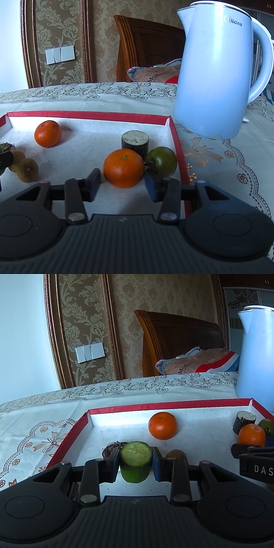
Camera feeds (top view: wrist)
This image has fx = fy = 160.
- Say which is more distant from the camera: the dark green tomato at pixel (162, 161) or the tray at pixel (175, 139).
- the tray
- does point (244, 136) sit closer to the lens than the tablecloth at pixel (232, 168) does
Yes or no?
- no
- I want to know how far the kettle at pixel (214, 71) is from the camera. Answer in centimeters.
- 21.2 centimeters
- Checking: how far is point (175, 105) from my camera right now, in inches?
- 11.9 inches
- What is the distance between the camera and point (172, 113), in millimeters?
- 325 millimeters
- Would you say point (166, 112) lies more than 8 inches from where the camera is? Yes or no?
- yes
